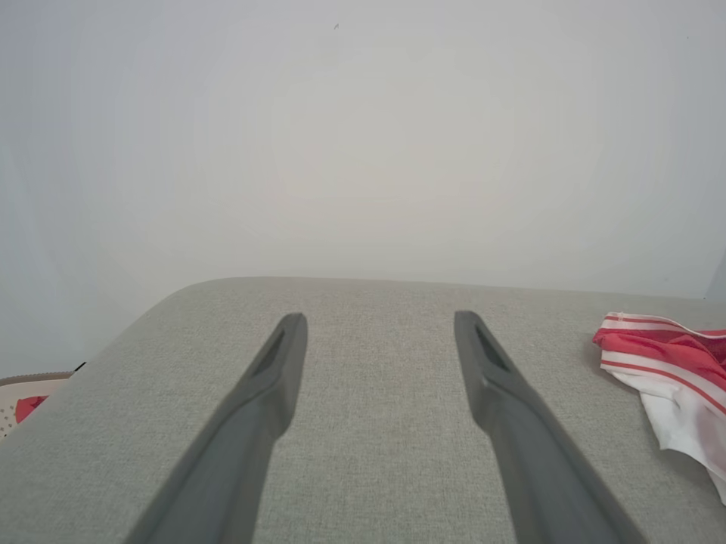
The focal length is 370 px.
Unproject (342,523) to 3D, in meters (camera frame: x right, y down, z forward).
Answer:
(-0.012, 0.153, 0.228)

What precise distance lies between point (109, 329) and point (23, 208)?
11.43 inches

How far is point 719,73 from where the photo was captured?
0.54 meters

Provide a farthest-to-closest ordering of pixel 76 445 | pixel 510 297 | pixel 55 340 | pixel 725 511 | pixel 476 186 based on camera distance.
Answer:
pixel 55 340, pixel 476 186, pixel 510 297, pixel 76 445, pixel 725 511

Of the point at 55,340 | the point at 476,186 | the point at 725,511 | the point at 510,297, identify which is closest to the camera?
the point at 725,511

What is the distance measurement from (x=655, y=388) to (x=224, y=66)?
0.69 metres

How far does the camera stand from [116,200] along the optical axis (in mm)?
699

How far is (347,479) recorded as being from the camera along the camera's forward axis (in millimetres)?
250

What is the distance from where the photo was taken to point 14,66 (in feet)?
1.96

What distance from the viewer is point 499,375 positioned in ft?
0.26

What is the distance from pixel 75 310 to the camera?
821 mm

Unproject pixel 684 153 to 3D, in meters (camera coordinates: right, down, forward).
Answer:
(0.563, -0.207, 0.599)

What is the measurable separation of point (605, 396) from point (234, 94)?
0.64 metres

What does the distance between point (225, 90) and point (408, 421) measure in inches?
22.58

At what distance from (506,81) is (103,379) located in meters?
0.65

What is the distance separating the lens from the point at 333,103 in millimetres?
598

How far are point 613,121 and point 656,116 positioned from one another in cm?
7.3

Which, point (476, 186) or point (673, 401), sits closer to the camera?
point (673, 401)

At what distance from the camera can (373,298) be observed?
1.541ft

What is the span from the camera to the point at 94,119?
63.1 cm

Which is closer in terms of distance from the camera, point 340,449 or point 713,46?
point 340,449

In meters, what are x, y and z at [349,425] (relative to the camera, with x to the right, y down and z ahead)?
(-0.010, 0.117, 0.286)

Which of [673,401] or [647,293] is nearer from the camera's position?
[673,401]
